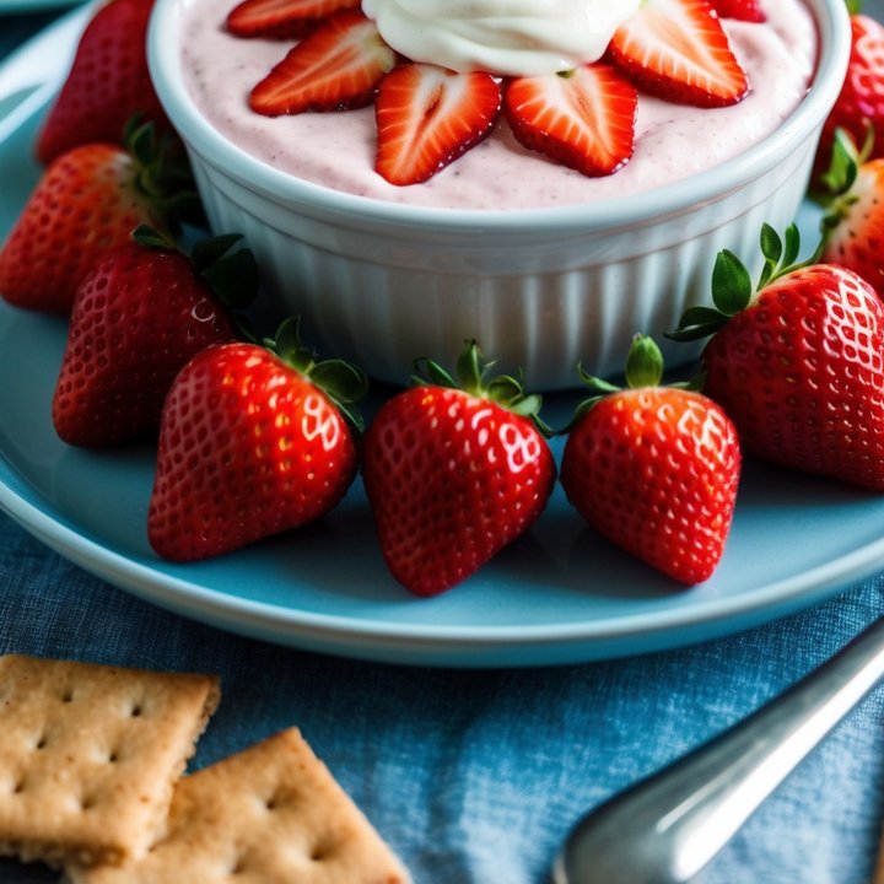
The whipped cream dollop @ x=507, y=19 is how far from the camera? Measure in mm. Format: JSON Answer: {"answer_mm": 530}
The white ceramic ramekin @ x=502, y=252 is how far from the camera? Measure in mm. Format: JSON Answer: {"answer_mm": 504}
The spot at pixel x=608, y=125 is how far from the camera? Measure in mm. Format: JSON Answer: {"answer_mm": 517}
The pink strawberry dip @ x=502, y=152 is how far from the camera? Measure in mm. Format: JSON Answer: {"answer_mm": 519}
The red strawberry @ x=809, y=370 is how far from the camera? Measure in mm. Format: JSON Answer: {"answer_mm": 493}
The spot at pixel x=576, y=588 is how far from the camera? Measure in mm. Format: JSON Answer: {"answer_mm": 485}
